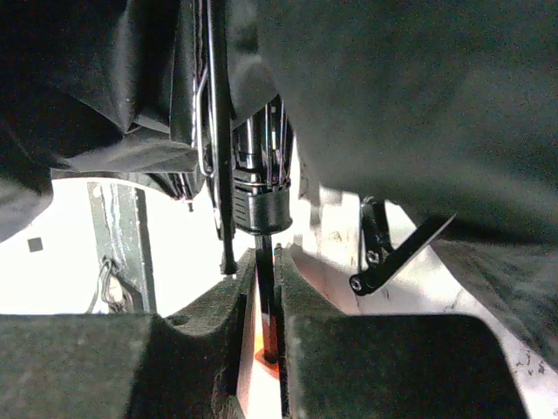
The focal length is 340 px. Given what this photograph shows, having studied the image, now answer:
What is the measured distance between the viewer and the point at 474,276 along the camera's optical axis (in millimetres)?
95

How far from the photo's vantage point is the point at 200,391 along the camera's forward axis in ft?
0.186

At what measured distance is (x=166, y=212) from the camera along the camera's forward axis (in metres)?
0.238

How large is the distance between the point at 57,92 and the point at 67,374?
11.8 centimetres

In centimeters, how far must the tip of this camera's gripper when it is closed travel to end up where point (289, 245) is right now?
1.1

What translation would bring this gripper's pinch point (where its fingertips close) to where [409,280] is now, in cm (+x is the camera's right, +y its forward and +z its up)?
(4.8, -3.7, -0.3)

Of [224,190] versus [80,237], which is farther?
[80,237]

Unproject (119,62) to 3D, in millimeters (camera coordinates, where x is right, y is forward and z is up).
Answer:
(-50, 105, 46)

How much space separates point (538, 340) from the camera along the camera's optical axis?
0.087m

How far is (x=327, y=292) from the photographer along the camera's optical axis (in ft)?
0.460

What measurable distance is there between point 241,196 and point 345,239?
0.141 feet

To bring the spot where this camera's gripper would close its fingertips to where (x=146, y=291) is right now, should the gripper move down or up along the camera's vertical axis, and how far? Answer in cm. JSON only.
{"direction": "down", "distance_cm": 5.1}

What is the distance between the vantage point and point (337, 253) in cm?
13.2

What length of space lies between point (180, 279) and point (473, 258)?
0.654 ft

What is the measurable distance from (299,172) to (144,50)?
69mm

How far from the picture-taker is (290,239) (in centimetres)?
15.0

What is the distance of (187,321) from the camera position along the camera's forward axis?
0.242 ft

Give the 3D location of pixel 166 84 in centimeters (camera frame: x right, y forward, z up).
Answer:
(-3.7, 10.9, 4.1)

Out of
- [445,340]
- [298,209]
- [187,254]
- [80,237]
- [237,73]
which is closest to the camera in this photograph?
[445,340]

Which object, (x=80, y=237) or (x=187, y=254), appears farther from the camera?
(x=80, y=237)

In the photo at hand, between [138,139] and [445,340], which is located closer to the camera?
[445,340]

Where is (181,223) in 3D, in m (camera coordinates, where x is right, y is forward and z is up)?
(-0.065, 0.225, -0.008)

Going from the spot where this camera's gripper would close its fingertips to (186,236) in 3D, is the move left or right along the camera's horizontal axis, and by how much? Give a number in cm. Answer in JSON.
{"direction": "left", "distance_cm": 5.6}

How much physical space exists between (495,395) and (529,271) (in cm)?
7.1

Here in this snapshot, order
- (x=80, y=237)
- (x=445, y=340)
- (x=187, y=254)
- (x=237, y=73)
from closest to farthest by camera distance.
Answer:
(x=445, y=340)
(x=237, y=73)
(x=187, y=254)
(x=80, y=237)

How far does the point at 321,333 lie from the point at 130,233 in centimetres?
30.4

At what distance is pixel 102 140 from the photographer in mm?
127
